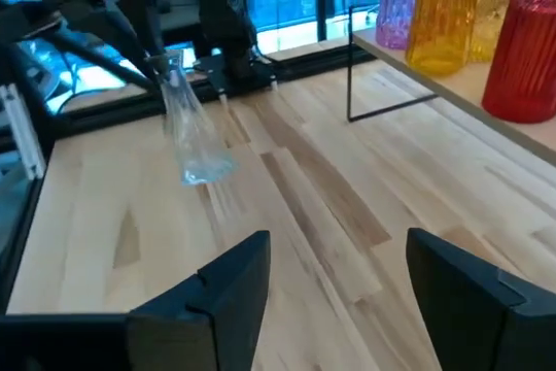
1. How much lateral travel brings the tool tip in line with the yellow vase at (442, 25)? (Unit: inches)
4.7 right
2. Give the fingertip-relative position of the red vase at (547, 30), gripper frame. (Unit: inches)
6.2 right, then 3.0 up, then 6.4 forward
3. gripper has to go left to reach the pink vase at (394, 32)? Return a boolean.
False
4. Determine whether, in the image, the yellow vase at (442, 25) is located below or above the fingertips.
Above
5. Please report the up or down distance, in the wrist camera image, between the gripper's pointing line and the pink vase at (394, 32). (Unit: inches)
3.5 up
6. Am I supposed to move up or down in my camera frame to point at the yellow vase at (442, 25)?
up
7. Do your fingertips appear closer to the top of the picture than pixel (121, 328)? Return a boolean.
True
